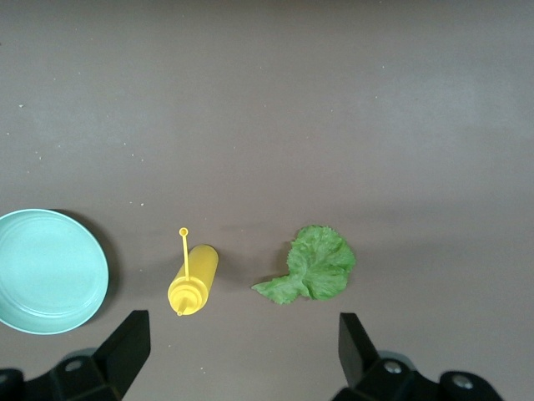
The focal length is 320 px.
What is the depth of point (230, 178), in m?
0.505
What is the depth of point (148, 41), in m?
0.471
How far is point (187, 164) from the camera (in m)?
0.499
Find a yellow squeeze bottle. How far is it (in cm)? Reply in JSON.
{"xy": [188, 294], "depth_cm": 37.2}
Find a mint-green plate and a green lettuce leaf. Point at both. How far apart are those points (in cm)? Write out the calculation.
Mint-green plate: pixel (52, 261), depth ≈ 50.3 cm
Green lettuce leaf: pixel (321, 261), depth ≈ 52.3 cm
Gap across the image ≈ 42.5 cm
Depth gap = 52.3 − 50.3 = 2.0 cm
Straight-line distance = √(gap across the image² + depth gap²) = √(42.5² + 2.0²) = 42.5 cm
